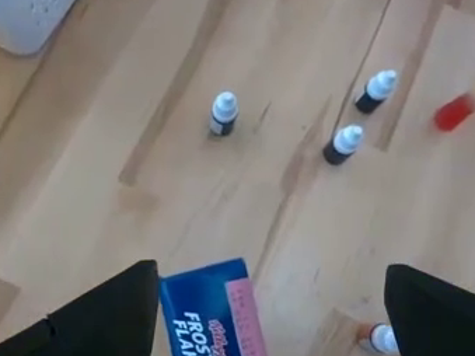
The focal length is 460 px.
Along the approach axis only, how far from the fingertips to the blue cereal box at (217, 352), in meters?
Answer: 0.061 m
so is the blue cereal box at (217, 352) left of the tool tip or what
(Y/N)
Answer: Y
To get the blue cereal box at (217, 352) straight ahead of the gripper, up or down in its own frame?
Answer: down
